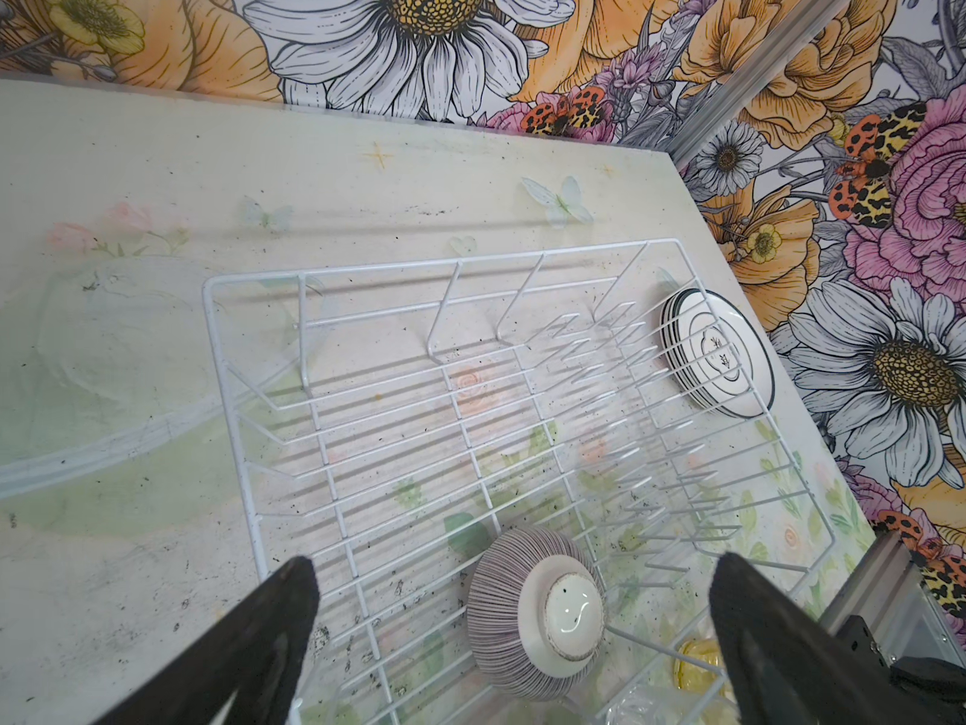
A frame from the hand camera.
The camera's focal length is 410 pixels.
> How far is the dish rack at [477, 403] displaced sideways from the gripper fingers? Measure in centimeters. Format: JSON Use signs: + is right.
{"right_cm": -3.5}
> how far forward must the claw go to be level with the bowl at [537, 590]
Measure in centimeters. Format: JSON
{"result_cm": 12.1}
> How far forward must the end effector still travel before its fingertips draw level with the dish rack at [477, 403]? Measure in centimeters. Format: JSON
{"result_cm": 27.4}
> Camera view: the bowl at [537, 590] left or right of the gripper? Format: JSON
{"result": "right"}
